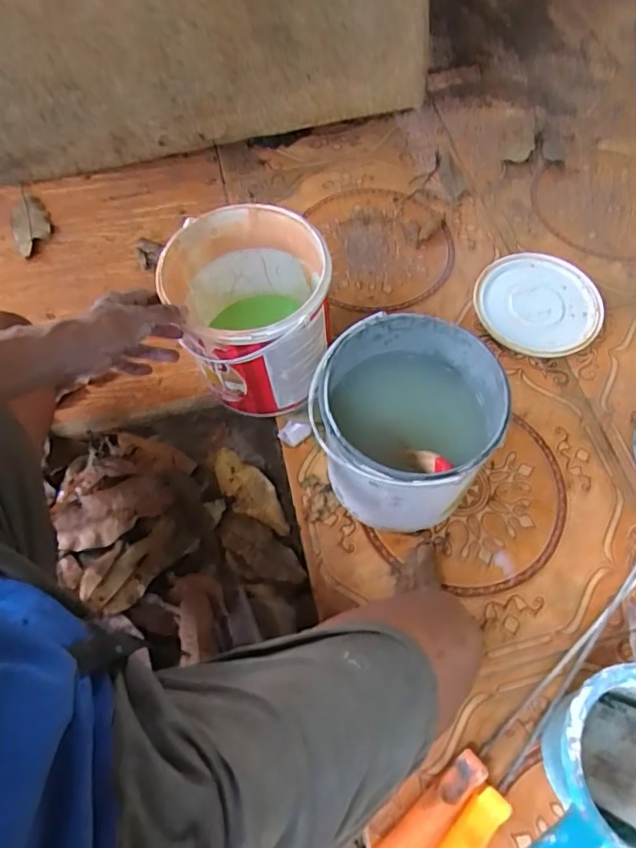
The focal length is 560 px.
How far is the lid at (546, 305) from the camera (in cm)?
79.7
